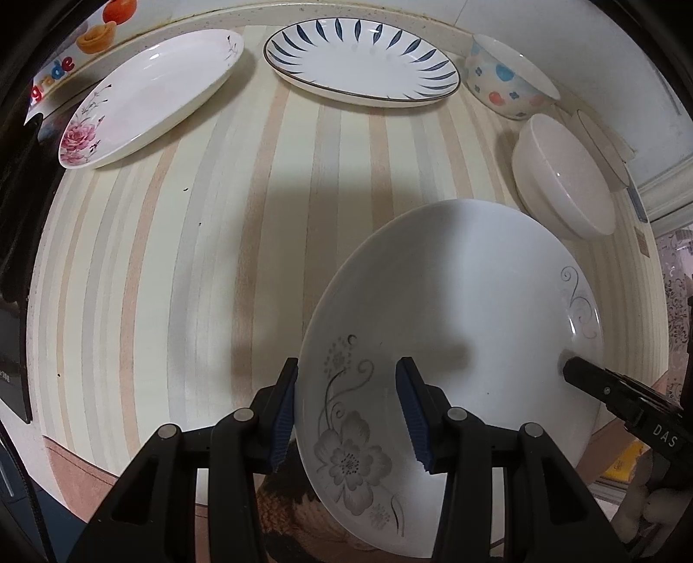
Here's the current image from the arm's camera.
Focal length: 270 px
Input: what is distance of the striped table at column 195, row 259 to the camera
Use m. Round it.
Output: 0.17 m
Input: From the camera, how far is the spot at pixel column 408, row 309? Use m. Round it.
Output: 0.14 m
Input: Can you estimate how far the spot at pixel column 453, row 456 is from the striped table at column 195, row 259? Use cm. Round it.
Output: 19 cm
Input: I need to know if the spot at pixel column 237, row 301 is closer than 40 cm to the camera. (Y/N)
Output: Y
